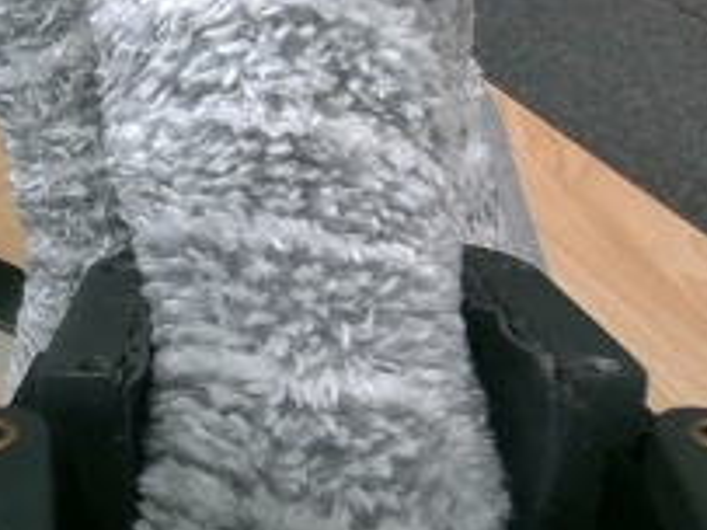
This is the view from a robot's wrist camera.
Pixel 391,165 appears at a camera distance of 0.083 m.
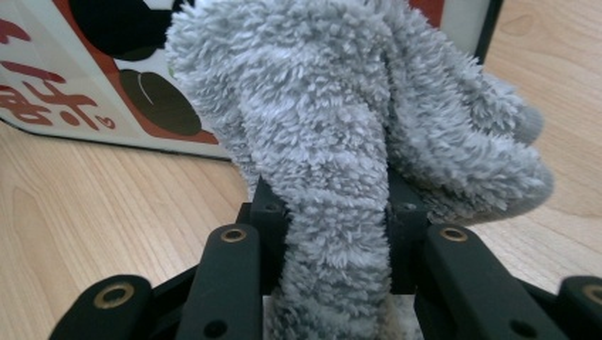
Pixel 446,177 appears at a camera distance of 0.083 m.
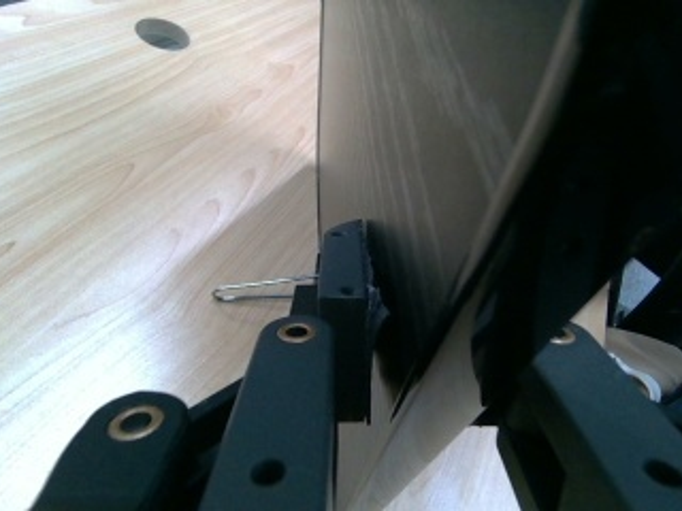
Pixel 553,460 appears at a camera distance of 0.066 m.
